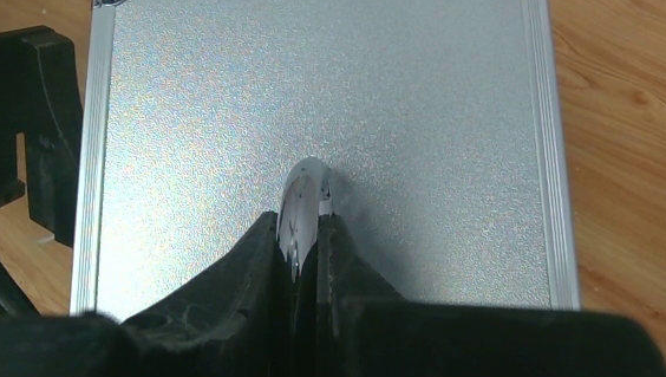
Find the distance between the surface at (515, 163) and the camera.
0.150 metres.
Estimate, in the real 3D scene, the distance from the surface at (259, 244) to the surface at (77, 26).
0.313 metres.
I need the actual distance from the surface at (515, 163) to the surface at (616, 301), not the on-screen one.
0.198 metres.
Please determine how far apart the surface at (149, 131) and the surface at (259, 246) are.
0.068 metres.
